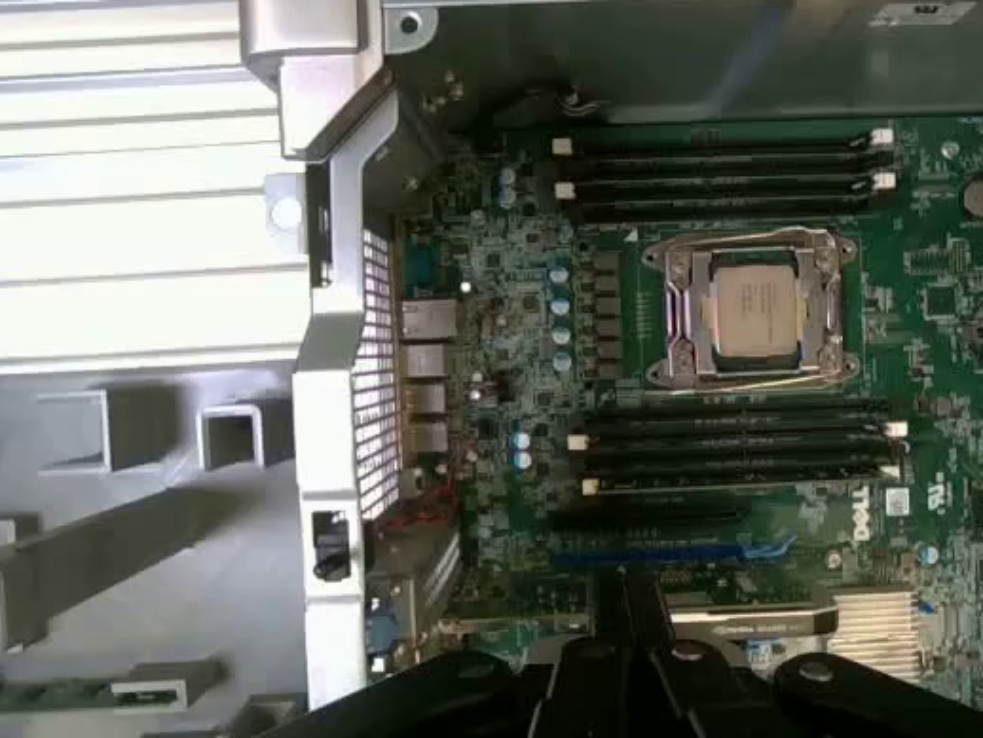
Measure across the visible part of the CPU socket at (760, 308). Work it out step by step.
Physical span ≈ 8.3 cm
Opposite edges: (666, 311), (840, 307)
Apparent span = √((840 - 666)² + (311 - 307)²) = 174 px
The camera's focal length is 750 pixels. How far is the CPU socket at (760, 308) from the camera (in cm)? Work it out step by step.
Distance from the camera = focal length · physical span / apparent span = 750 · 8.3 / 174 = 35.8 cm
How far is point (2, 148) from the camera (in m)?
0.38
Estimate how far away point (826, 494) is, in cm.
36.0
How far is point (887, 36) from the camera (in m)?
0.27
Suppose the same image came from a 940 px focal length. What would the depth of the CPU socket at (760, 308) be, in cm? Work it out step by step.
Distance from the camera = focal length · physical span / apparent span = 940 · 8.3 / 174 = 44.8 cm
